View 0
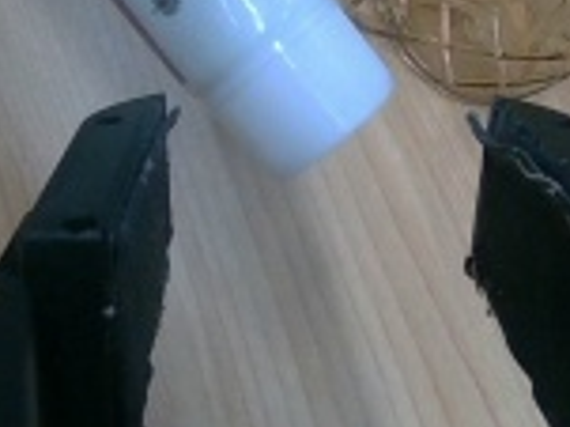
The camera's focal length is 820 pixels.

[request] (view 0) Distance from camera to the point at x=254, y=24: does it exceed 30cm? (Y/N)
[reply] N.
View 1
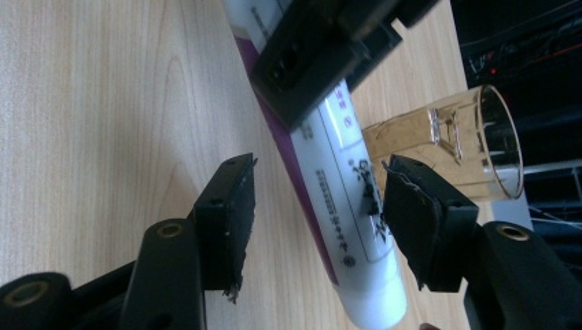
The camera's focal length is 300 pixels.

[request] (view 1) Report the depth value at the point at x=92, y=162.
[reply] Roughly 12.9cm.
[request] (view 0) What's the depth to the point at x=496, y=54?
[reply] Roughly 22.9cm.
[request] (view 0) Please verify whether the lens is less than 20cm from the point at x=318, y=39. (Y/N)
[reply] Y.
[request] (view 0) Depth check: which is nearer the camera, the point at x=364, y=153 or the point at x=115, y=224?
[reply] The point at x=115, y=224.
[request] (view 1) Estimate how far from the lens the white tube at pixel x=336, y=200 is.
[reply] Roughly 10.4cm.
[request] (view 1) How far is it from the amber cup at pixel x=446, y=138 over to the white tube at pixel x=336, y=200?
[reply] Roughly 10.4cm.
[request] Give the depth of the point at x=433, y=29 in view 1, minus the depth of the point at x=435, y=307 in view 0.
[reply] 20.3cm.
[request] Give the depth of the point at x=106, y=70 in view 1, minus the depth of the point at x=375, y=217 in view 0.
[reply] -8.6cm.
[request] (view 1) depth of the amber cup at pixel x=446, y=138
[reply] Roughly 17.1cm.
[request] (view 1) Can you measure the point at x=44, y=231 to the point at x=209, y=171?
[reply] Roughly 7.4cm.
